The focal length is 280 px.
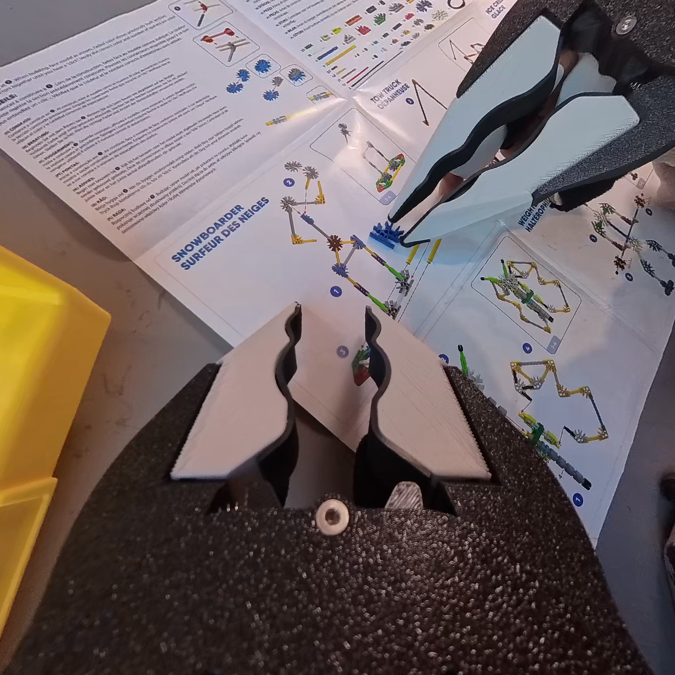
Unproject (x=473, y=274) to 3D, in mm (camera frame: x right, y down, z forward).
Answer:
(91, -42, 190)

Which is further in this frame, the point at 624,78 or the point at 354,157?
the point at 354,157

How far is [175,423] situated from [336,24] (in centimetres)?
31.7

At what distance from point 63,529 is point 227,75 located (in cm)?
27.4

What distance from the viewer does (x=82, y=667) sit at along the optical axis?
1.44 inches

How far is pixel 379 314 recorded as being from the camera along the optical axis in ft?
0.41

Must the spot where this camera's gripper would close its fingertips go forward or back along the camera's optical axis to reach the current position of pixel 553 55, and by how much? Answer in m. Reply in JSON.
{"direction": "back", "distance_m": 0.028}

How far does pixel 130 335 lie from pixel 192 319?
0.03 metres

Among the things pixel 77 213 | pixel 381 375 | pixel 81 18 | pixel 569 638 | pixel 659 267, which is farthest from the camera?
pixel 659 267

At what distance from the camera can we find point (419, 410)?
79mm

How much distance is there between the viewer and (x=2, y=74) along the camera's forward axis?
0.16m

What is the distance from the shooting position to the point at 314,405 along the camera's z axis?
14.8 cm

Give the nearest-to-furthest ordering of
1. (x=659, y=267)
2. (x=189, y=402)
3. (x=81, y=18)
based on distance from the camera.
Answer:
(x=189, y=402) → (x=81, y=18) → (x=659, y=267)

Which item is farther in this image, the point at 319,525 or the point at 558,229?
the point at 558,229

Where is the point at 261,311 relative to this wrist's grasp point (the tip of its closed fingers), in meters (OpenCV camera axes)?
(-0.042, 0.000, 0.004)

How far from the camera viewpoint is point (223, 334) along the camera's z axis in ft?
0.49

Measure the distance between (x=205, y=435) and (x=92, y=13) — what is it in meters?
0.29

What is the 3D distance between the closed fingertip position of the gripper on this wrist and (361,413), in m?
0.06

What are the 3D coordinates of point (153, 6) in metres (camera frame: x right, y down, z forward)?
(-0.128, -0.231, 0.197)

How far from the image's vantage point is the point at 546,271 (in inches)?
7.94

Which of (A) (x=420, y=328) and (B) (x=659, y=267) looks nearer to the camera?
(A) (x=420, y=328)

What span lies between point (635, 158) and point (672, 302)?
0.18 metres

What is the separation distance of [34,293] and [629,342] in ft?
1.05

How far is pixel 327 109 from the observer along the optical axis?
0.666 ft

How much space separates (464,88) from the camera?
143mm

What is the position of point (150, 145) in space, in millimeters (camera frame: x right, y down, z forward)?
(-112, -115, 170)

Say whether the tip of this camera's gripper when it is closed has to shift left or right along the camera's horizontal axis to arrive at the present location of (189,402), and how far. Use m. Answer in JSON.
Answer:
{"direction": "left", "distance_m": 0.042}
